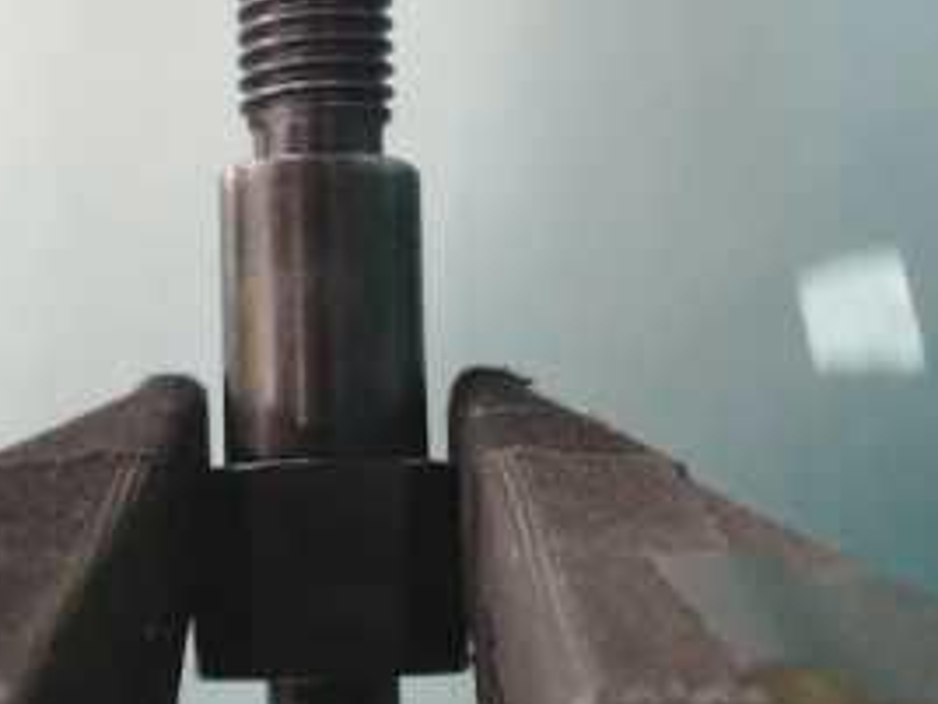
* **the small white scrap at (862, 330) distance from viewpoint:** 23.7 centimetres
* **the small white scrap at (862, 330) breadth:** 1.1 centimetres
